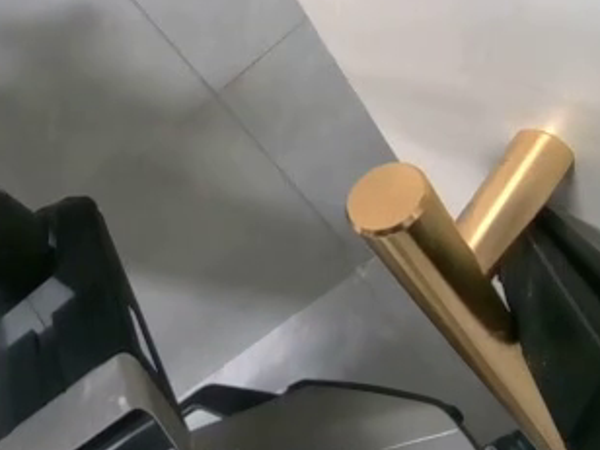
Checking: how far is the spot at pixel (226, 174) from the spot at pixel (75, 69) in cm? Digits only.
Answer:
22.3
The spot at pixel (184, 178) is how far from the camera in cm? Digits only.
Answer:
73.3
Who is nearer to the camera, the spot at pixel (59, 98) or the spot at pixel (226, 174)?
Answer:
spot at pixel (59, 98)
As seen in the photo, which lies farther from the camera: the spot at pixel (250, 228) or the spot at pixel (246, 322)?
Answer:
spot at pixel (246, 322)
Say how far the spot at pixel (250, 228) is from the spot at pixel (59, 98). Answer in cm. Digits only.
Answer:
30.4
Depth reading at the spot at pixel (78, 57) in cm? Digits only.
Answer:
58.4
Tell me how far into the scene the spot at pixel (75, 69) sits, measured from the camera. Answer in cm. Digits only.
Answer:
59.1
